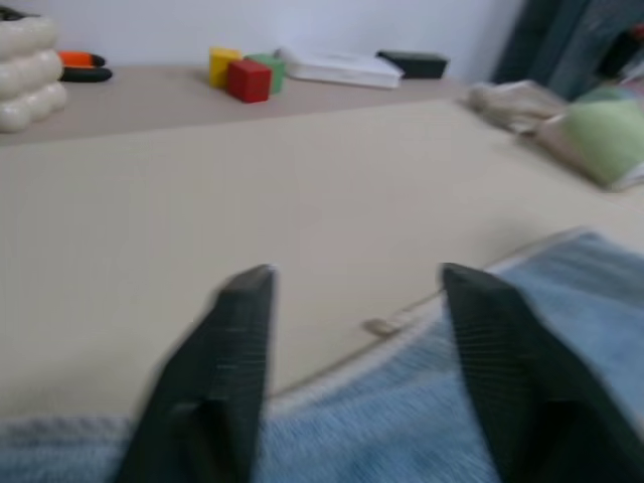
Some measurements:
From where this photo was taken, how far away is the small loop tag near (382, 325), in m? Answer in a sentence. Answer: The distance between the lens and the small loop tag near (382, 325) is 0.231 m.
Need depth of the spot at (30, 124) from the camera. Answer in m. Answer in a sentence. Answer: From the look of it, the spot at (30, 124) is 0.350 m from the camera.
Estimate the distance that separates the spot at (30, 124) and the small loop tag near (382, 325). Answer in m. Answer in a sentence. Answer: The straight-line distance between the spot at (30, 124) and the small loop tag near (382, 325) is 0.354 m.
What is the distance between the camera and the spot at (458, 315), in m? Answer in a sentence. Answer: The spot at (458, 315) lies at roughly 0.096 m from the camera.
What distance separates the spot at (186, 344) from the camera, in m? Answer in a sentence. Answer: The spot at (186, 344) appears at a camera distance of 0.071 m.
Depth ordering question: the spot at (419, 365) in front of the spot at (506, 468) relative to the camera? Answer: No
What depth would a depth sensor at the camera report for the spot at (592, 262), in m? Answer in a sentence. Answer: From the lens, the spot at (592, 262) is about 0.324 m away.
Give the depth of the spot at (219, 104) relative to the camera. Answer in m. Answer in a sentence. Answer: The distance between the lens and the spot at (219, 104) is 0.470 m.
